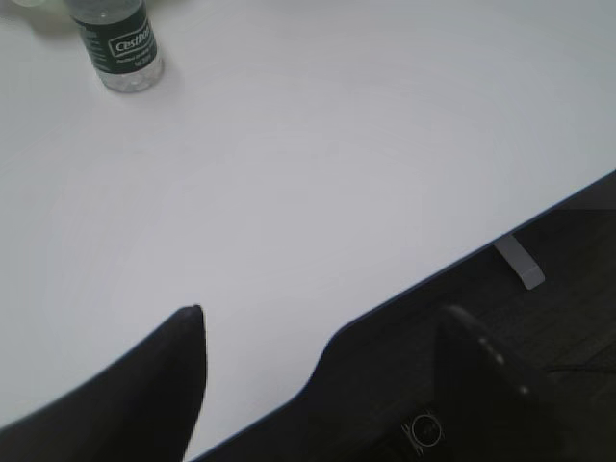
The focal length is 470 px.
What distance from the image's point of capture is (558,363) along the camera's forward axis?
101.5 centimetres

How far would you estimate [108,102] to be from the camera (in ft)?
1.389

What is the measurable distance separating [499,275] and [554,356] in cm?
20.1

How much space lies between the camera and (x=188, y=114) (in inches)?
16.64

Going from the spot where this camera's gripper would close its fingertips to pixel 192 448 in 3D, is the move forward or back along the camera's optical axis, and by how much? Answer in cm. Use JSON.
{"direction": "forward", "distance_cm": 17.1}

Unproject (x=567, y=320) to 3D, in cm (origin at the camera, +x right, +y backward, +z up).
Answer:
(57.8, -106.5, -23.9)

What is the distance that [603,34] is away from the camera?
1.678ft

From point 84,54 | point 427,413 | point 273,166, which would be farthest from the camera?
point 427,413

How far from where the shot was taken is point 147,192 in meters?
0.379

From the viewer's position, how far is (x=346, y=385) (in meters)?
0.972

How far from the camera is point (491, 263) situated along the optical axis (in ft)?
3.691

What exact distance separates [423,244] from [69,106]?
32.5cm

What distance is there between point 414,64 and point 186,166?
0.805 ft

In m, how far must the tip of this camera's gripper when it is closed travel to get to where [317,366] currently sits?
0.215

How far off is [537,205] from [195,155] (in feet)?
0.945

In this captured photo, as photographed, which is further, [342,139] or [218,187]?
[342,139]

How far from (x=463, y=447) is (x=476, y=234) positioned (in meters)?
0.298

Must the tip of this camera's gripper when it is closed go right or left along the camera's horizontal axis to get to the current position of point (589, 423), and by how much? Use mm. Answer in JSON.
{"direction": "right", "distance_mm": 39}

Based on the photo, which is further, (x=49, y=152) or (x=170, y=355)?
(x=49, y=152)

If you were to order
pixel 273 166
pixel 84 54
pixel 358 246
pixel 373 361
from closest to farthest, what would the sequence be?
pixel 358 246 < pixel 273 166 < pixel 84 54 < pixel 373 361

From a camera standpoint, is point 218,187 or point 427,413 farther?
point 427,413

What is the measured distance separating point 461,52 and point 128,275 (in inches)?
14.95

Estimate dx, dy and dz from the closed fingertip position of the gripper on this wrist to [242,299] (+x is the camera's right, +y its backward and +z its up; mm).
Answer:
(-50, -220, -27)

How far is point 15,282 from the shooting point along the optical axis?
33.6 centimetres

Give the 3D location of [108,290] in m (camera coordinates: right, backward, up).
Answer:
(-0.141, -0.337, -0.055)

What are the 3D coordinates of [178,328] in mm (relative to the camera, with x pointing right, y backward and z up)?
(-28, -103, -25)

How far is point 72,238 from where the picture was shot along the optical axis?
35.5cm
